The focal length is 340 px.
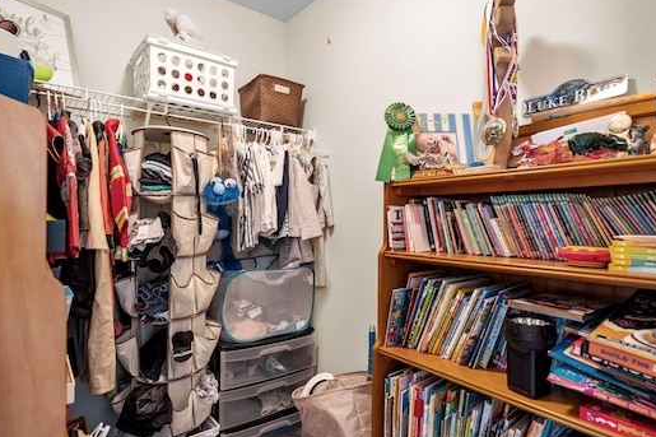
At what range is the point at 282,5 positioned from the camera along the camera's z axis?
2.32 m

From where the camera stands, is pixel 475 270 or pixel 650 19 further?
pixel 475 270

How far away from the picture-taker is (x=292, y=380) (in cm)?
204

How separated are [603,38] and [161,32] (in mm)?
2156

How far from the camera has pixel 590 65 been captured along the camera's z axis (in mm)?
1173

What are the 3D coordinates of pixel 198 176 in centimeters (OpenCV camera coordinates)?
(-64, -21, 164)

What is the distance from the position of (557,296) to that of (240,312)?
1484mm

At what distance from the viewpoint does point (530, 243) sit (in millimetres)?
1136

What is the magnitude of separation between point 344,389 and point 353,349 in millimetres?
531

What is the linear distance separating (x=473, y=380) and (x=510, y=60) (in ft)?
3.49

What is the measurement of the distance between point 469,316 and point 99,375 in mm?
1487

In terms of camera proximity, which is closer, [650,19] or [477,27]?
[650,19]

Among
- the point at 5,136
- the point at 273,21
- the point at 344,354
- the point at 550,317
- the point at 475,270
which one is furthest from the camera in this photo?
the point at 273,21

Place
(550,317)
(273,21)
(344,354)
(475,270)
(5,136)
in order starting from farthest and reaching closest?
(273,21)
(344,354)
(475,270)
(550,317)
(5,136)

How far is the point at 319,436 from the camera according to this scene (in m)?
1.48

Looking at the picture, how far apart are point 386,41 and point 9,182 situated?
5.72ft

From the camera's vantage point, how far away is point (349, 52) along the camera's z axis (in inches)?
80.5

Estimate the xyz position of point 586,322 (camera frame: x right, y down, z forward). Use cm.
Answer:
(74, 30, 99)

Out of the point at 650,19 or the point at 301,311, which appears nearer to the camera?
the point at 650,19

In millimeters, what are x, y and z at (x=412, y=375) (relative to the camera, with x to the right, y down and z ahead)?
(328, 618, 1331)

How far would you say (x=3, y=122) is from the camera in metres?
0.65

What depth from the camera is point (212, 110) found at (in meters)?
1.81

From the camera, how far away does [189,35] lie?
179 cm
